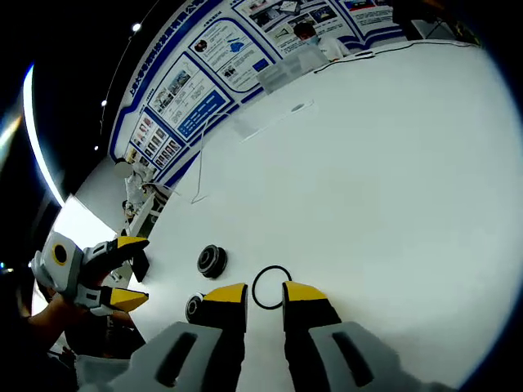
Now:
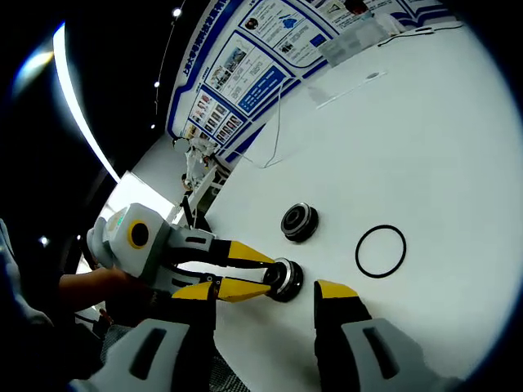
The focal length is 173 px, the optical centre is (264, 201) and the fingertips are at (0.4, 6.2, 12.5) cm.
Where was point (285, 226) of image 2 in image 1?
[200, 265]
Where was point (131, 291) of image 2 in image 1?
[83, 320]
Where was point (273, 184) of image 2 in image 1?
[196, 222]
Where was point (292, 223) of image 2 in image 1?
[204, 263]
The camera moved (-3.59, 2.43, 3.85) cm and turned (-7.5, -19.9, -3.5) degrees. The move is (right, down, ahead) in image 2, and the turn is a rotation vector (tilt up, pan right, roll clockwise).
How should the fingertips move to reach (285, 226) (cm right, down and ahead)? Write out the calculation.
Match in image 1: (200, 265)
Lens distortion: too large to triangulate
Depth ≈ 19.6 cm
Right of the camera = (x - centre x) × depth / focal length = (285 - 264) × 19.6 / 173 = 2.4 cm
Down from the camera = (y - centre y) × depth / focal length = (226 - 201) × 19.6 / 173 = 2.8 cm
From the fingertips = (right, down, depth) - fingertips = (2.4, 2.8, 19.6) - (0.4, 6.2, 12.5) = (2.0, -3.4, 7.1) cm
Between the fingers? no
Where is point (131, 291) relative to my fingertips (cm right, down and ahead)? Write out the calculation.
Match in image 1: (83, 320)
Lens distortion: too large to triangulate
Depth ≈ 13.2 cm
Right of the camera ≈ -15.0 cm
Down from the camera ≈ 10.1 cm
From the fingertips = (right, down, depth) - fingertips = (-15.0, 10.1, 13.2) - (0.4, 6.2, 12.5) = (-15.4, 3.9, 0.7) cm
Between the fingers? no
